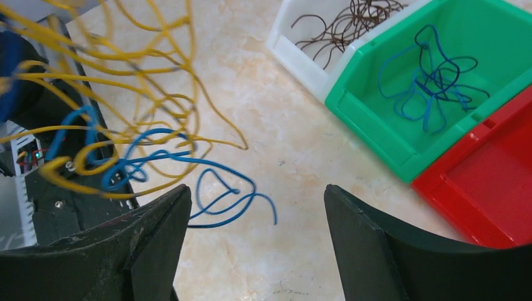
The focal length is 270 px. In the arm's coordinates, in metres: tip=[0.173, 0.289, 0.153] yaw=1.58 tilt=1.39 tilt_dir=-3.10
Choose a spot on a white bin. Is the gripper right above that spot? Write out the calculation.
White bin: at (318, 79)
Where the gripper would land: (285, 242)
Gap right in the picture ≈ 0.048 m
Gap up in the picture ≈ 0.165 m
Picture right, in the arm's axes = (cos(yaw), sin(yaw)) = (cos(1.58), sin(1.58)) = (-0.009, 1.000)
Picture up, in the arm's axes = (-sin(yaw), cos(yaw)) = (-1.000, -0.009)
Move = gap right · picture right + gap up · picture up = 0.048 · (-0.009, 1.000) + 0.165 · (-1.000, -0.009) = (-0.165, 0.047) m
Goal = tip + move = (0.173, 0.289) + (-0.165, 0.047) = (0.008, 0.336) m
Distance to move = √((-0.165)² + 0.047²) = 0.172 m
Lined up (within 0.02 m)? 0.172 ≥ 0.02, so no
